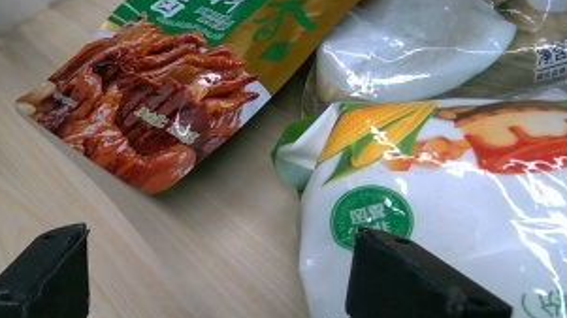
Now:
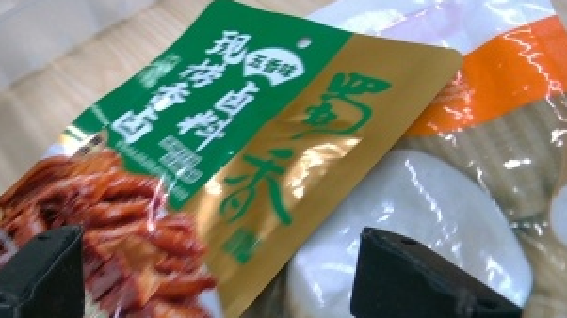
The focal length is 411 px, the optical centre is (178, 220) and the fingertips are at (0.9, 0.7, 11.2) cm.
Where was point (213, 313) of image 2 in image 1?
[258, 92]
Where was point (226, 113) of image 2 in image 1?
out of view
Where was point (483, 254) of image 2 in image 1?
[474, 19]
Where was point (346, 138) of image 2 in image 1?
out of view
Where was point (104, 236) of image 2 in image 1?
[154, 73]
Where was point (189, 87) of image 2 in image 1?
out of view
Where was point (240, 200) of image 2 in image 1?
[269, 28]
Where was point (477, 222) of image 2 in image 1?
[467, 5]
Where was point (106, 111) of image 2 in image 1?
[136, 6]
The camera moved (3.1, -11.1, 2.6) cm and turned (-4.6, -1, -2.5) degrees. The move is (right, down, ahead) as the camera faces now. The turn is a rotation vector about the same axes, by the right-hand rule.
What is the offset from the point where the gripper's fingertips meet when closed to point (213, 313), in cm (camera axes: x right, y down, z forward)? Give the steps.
In image 1: (258, 92)
Lens distortion: small
Corrected for the turn = (258, 92) rotated by (4.6, 1, 2.5) degrees = (274, 58)
Disparity in y = 58 − 313 = -255 px
Pixels from centre = 58 − 220 = -162 px
Depth = (focal length × move down − pixels from centre × move ahead) ÷ disparity = (411 × (-11.1) − (-162) × 2.6) ÷ (-255) = (-4562.1 − (-421.2)) ÷ (-255) = -4140.9 ÷ (-255) = 16.2 cm
Right of the camera = (x − centre x) × depth ÷ focal length = (213 − 178) × 16.2 ÷ 411 = 1.4 cm
Down from the camera = (y − centre y) × depth ÷ focal length = (313 − 220) × 16.2 ÷ 411 = 3.7 cm
Offset = (right, down, depth) − fingertips = (1.4, 3.7, 16.2) − (0.9, 0.7, 11.2) = (0.5, 3.0, 5.0) cm
Between the fingers? no
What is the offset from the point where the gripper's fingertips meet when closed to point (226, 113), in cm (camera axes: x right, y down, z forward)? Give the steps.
In image 1: out of view, so can't triangulate
Depth ≈ 22.1 cm
Right of the camera = (x − centre x) × depth ÷ focal length = (226 − 178) × 22.1 ÷ 411 = 2.6 cm
Down from the camera = (y − centre y) × depth ÷ focal length = (113 − 220) × 22.1 ÷ 411 = -5.8 cm
Offset = (right, down, depth) − fingertips = (2.6, -5.8, 22.1) − (0.9, 0.7, 11.2) = (1.7, -6.5, 10.9) cm
Between the fingers? no
